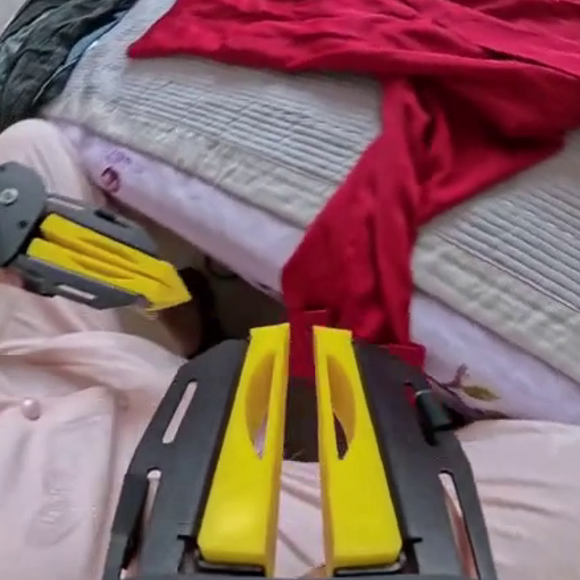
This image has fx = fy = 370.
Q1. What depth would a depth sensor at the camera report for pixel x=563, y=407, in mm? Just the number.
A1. 206

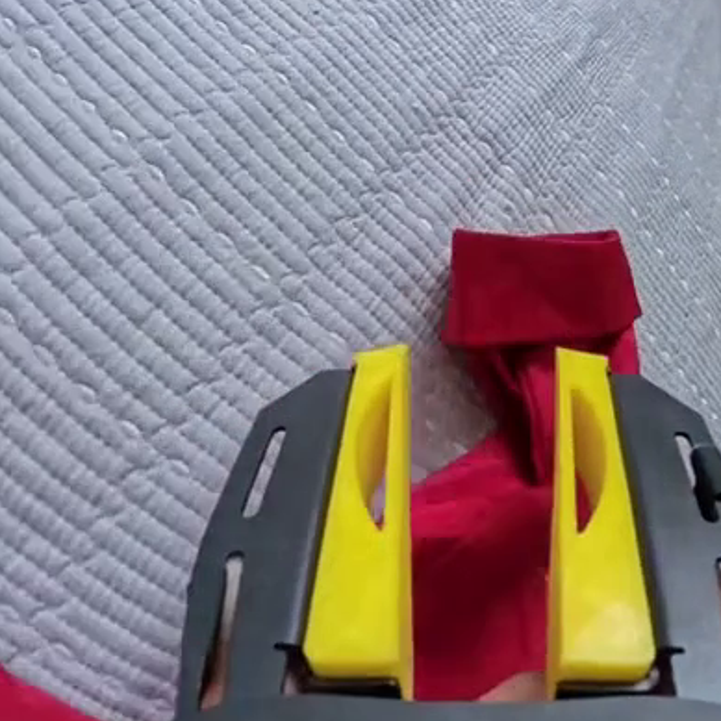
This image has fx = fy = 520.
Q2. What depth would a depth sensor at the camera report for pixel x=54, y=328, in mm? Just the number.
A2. 155

